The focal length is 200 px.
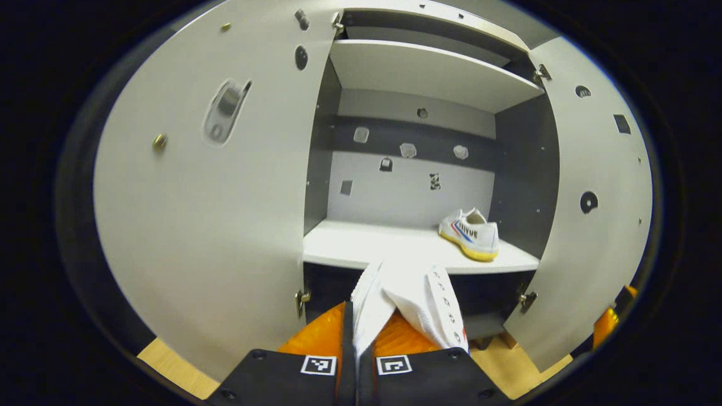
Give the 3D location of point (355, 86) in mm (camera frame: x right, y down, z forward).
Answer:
(-15, -387, 495)

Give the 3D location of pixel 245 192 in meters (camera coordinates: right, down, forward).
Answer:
(-0.092, -0.011, 0.141)

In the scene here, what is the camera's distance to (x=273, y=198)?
0.633ft

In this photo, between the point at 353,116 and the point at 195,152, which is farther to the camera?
the point at 353,116

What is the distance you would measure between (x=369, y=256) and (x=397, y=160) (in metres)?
0.339

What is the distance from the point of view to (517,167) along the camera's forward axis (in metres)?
0.401

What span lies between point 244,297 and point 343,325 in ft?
0.346

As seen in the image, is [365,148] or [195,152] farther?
[365,148]

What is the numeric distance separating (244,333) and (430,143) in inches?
23.74

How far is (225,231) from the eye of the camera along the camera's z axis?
11.7 centimetres

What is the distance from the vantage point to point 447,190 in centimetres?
54.7

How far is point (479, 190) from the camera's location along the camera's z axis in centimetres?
53.7

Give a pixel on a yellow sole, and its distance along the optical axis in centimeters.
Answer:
[480,254], 29.4 centimeters

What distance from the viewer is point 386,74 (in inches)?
16.04

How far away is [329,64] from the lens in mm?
332

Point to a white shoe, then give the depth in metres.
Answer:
[417,296], 0.112 metres

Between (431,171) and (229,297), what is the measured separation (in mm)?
554

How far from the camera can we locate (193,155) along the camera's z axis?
0.079 meters

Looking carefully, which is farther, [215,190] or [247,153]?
[247,153]
